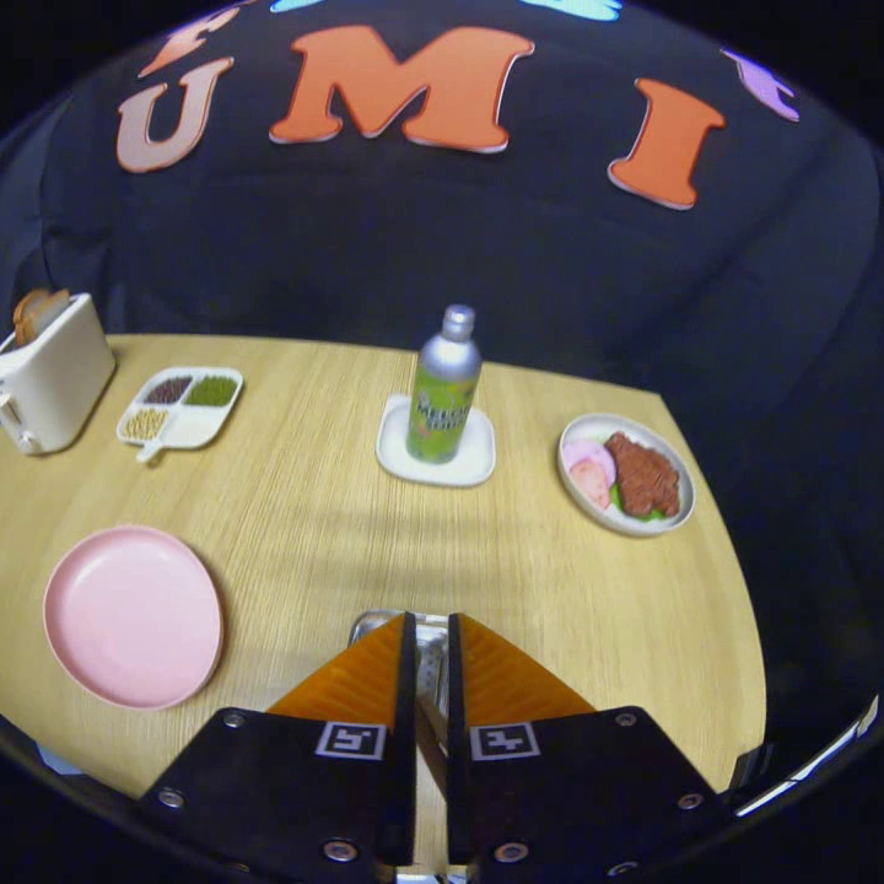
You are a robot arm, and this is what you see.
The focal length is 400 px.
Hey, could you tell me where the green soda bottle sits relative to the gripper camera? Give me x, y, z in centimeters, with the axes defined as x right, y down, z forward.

1.3, -10.2, 33.3

